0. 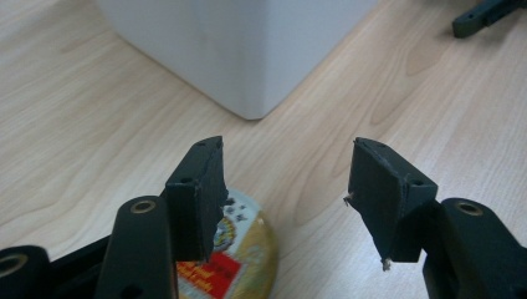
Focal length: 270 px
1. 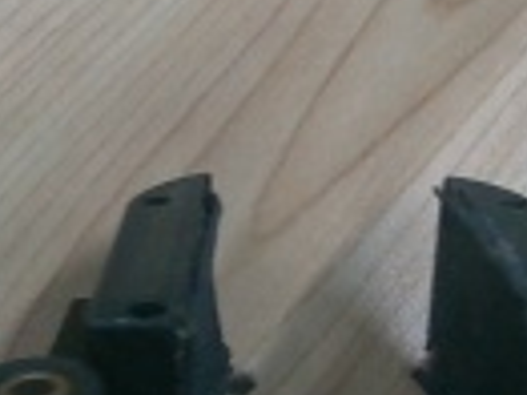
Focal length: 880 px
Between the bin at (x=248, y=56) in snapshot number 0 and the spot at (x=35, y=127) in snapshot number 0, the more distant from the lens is the spot at (x=35, y=127) in snapshot number 0.
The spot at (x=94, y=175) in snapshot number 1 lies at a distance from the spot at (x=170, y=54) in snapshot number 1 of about 2 cm.
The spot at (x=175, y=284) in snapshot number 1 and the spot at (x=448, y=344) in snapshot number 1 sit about 3 cm from each other.
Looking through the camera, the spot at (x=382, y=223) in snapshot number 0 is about 8 cm away.
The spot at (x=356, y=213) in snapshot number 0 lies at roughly 16 cm from the camera.
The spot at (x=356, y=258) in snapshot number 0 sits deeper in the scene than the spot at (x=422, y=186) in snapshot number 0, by 8 cm.
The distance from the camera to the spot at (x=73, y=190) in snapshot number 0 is 16 cm.
